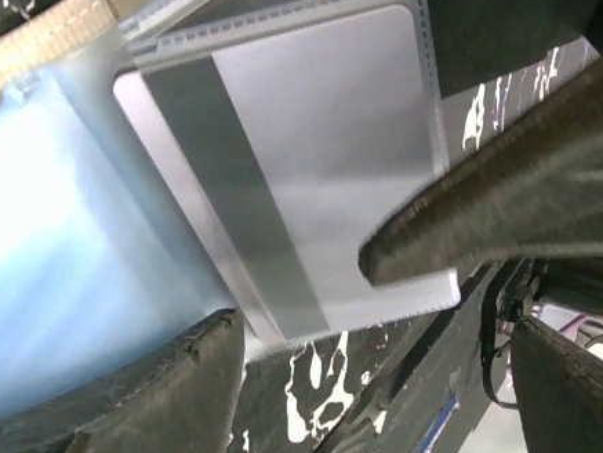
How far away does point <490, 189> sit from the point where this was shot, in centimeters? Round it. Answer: 9cm
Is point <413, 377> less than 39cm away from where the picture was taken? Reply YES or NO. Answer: YES
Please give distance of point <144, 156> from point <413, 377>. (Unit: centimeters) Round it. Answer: 22cm
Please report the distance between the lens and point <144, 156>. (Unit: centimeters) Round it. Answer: 12cm
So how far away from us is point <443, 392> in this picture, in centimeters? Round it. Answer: 34cm
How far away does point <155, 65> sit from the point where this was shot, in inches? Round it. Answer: 4in
